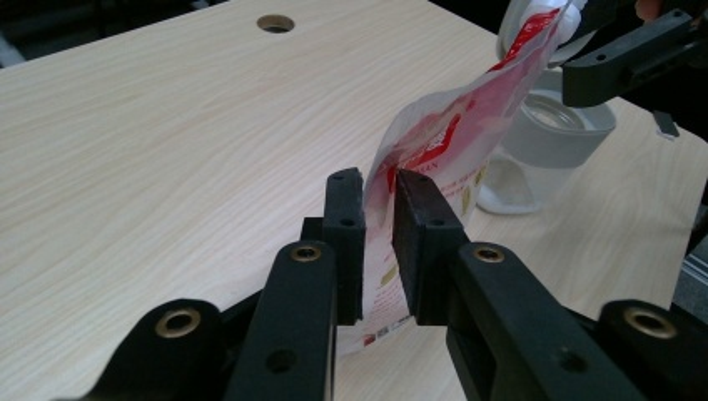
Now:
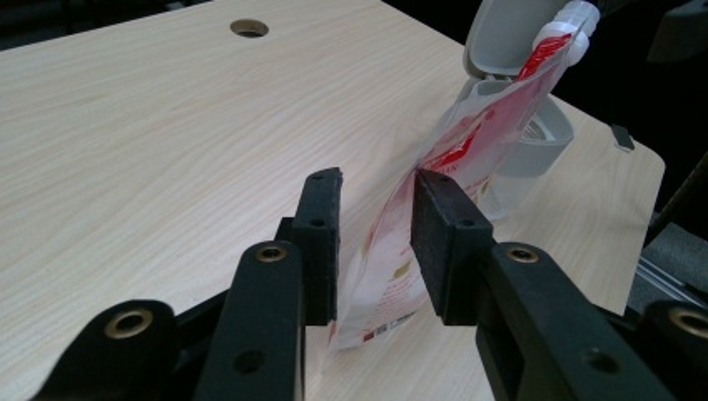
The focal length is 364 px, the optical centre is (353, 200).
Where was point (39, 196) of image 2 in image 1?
[85, 193]
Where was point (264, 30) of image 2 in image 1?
[290, 25]
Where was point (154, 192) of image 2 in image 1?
[190, 189]
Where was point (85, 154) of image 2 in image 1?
[126, 152]
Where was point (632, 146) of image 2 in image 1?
[675, 133]
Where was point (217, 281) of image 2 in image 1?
[254, 275]
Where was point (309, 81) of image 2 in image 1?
[337, 74]
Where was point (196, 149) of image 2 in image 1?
[228, 145]
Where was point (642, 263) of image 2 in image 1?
[683, 256]
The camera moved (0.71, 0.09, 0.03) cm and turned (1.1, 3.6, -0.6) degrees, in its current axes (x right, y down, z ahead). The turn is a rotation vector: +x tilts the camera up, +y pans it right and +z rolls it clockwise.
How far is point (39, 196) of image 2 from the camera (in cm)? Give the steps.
In image 1: (85, 193)
Lens distortion: small
Corrected for the turn = (85, 193) rotated by (-1.1, -3.6, 0.6) degrees = (48, 197)
Parallax in x = 48 - 39 = 9 px, too small to triangulate
Depth by eye ~ 27.0 cm
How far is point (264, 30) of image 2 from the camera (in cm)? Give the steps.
In image 1: (290, 25)
Lens distortion: small
Corrected for the turn = (290, 25) rotated by (-1.1, -3.6, 0.6) degrees = (269, 31)
Parallax in x = 269 - 264 = 5 px, too small to triangulate
Depth by eye ~ 48.8 cm
